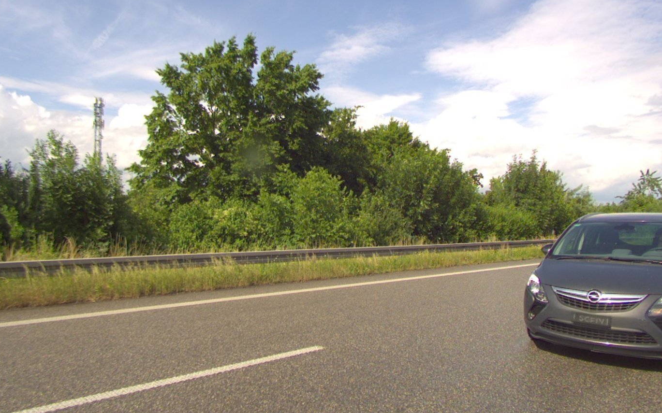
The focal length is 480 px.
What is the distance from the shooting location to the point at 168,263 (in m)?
10.5

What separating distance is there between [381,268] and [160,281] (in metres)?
7.00

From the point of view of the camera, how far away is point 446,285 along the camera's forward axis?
11.5 m

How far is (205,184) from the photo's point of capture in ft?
77.7

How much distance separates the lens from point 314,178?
59.1 feet

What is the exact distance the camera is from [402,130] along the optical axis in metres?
32.2

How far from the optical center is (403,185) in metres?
22.5

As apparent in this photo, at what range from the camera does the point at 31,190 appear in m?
11.7

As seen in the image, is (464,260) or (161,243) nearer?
(161,243)

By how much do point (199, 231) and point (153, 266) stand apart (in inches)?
190

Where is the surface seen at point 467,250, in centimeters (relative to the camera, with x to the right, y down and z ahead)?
(517, 164, 1857)

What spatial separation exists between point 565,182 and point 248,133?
91.9 ft

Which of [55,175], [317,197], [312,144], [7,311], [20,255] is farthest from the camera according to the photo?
[312,144]

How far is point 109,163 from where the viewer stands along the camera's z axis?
43.8ft

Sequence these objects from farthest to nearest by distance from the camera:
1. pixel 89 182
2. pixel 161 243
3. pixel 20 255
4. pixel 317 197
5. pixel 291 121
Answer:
pixel 291 121
pixel 317 197
pixel 161 243
pixel 89 182
pixel 20 255

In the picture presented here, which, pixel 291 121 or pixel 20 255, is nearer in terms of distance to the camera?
pixel 20 255

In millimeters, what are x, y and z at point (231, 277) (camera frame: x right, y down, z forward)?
(-2310, 1590, 10974)

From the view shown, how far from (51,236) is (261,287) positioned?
17.9 ft

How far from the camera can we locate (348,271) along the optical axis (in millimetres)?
13565

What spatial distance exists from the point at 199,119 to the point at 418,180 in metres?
11.3

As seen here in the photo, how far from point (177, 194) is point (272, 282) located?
48.3 ft

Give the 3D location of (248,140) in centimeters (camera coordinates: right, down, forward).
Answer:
(-349, -268, 2024)

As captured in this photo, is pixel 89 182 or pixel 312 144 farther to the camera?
pixel 312 144
